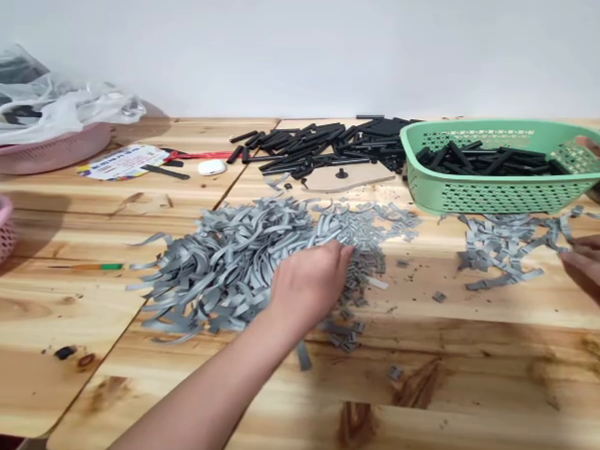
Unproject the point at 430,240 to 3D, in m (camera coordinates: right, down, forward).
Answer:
(0.184, 0.029, 0.431)

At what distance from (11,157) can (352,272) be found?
69.8 cm

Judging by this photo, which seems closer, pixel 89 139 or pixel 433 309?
pixel 433 309

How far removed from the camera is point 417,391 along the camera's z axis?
1.032 feet

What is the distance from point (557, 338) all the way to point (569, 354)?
0.018 metres

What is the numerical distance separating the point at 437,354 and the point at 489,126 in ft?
1.457

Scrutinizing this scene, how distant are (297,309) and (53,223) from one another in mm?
499

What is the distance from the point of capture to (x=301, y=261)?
1.093 ft

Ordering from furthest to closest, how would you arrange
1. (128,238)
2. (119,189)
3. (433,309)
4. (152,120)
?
(152,120) → (119,189) → (128,238) → (433,309)

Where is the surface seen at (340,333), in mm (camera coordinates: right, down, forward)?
(45, 147, 359)

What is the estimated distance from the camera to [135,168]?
0.675 metres

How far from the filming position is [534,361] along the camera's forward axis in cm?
31.0

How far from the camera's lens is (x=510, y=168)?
430 mm

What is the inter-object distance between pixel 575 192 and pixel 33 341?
68.8 cm

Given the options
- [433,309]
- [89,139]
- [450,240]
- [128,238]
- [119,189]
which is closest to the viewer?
[433,309]

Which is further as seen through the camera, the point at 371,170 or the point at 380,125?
the point at 380,125

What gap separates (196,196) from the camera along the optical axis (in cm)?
57.1

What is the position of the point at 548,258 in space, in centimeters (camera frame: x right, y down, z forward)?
(32.0, 5.9, 38.1)

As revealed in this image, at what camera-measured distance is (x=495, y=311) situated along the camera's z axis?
13.71 inches

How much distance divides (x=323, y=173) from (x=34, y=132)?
0.504 meters

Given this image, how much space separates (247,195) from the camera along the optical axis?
0.554 m

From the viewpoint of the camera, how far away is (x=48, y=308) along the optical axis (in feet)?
1.475
